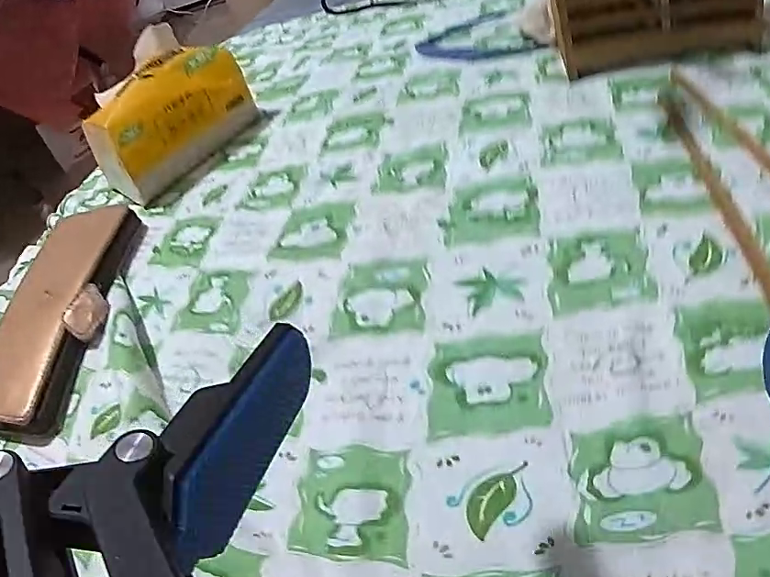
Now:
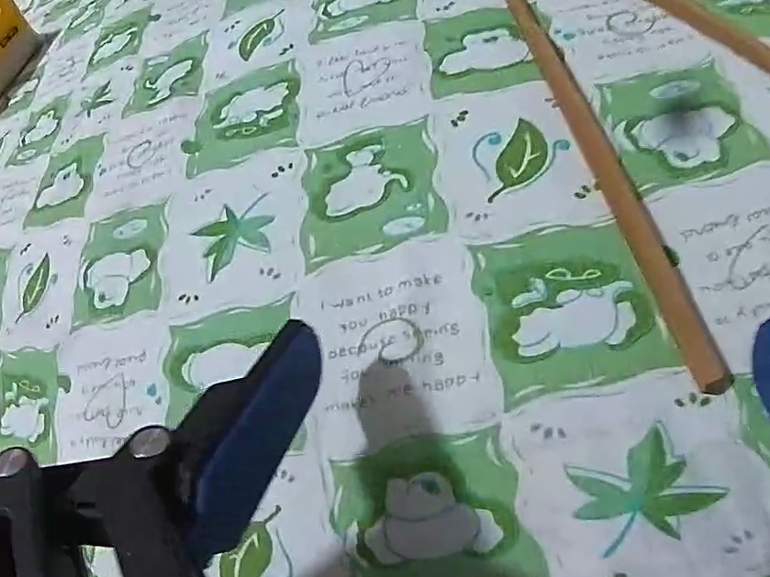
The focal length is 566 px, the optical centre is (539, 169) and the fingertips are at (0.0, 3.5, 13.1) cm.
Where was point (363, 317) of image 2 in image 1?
[597, 346]
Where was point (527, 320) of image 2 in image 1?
[710, 353]
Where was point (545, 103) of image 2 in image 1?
[719, 224]
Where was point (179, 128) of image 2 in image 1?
[431, 210]
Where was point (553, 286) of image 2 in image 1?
[726, 334]
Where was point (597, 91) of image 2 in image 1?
[754, 220]
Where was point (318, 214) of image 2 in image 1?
[561, 281]
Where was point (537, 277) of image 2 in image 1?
[716, 328]
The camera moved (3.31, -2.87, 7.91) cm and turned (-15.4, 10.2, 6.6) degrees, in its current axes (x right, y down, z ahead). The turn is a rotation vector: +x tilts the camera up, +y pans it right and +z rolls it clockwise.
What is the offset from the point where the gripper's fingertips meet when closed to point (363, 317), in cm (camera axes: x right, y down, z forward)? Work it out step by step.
In image 1: (597, 346)
Lens distortion: too large to triangulate
Estimated depth ≈ 13.4 cm
Right of the camera ≈ -4.4 cm
Down from the camera ≈ 3.7 cm
Offset = (right, down, depth) - fingertips = (-4.4, 3.7, 13.4) - (0.0, 3.5, 13.1) = (-4.4, 0.2, 0.3) cm
Would the fingertips close on that exact spot? maybe
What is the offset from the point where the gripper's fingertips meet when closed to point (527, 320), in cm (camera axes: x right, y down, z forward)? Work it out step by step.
In image 1: (710, 353)
Lens distortion: too large to triangulate
Estimated depth ≈ 12.9 cm
Right of the camera = (x - centre x) · depth / focal length = (527 - 539) · 12.9 / 566 = -0.3 cm
Down from the camera = (y - centre y) · depth / focal length = (320 - 169) · 12.9 / 566 = 3.4 cm
Offset = (right, down, depth) - fingertips = (-0.3, 3.4, 12.9) - (0.0, 3.5, 13.1) = (-0.3, -0.1, -0.2) cm
Would the fingertips close on that exact spot? yes
